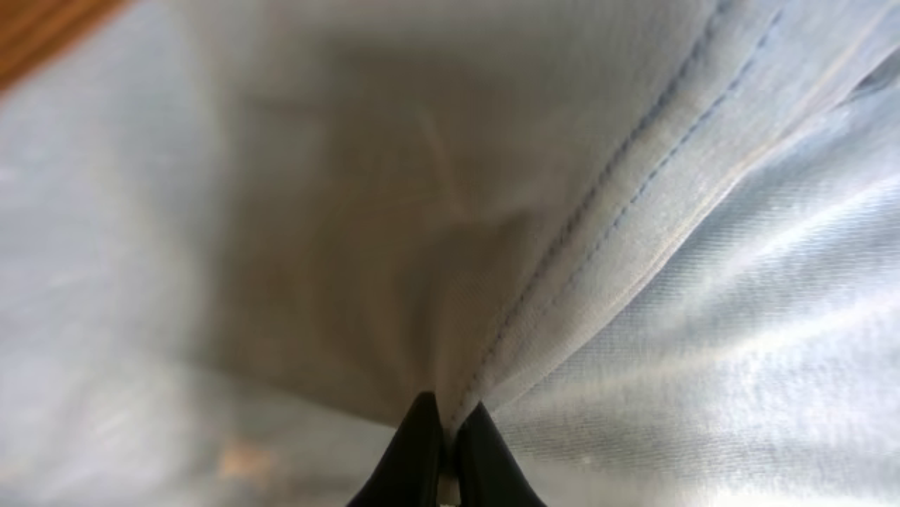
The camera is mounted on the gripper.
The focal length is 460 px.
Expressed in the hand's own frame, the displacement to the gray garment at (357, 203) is 18 mm to the left, 41 mm up and 17 mm forward.
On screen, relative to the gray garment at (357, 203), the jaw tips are lower.
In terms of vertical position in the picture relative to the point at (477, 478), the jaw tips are further up.
